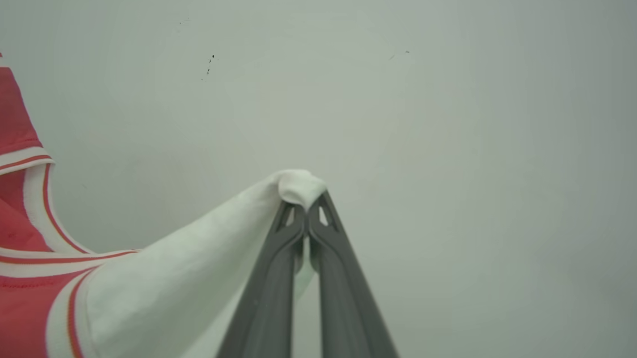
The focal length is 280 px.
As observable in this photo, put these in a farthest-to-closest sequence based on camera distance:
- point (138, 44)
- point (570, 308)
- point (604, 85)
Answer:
point (138, 44)
point (570, 308)
point (604, 85)

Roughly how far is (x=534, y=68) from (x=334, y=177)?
322 millimetres

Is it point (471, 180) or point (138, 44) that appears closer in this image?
point (471, 180)

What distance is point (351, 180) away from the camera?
0.452m

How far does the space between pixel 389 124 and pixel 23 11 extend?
80.9 cm

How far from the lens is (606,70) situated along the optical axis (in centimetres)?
37.1

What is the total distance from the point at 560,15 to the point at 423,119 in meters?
0.225

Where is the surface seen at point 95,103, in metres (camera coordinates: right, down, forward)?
(-0.448, -0.152, 0.519)

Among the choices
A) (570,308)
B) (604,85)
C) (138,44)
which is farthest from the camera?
(138,44)

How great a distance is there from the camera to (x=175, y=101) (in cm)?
49.0

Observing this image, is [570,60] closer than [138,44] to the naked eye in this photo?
Yes

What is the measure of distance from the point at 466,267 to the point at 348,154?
0.826 feet

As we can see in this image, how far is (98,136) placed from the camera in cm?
52.6

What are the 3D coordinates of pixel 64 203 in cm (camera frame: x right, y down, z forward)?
(-55.5, 5.3, 56.0)

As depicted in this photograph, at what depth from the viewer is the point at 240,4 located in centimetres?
44.8

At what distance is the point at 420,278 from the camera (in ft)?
1.472

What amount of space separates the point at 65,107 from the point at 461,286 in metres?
0.822

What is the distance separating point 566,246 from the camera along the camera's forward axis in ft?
1.338

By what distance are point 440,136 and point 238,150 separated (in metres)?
0.328

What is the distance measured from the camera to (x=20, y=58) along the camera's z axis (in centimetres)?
54.0

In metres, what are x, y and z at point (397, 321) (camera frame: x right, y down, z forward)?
(0.130, 0.236, 0.463)

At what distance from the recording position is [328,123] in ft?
1.472

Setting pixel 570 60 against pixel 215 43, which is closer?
pixel 570 60
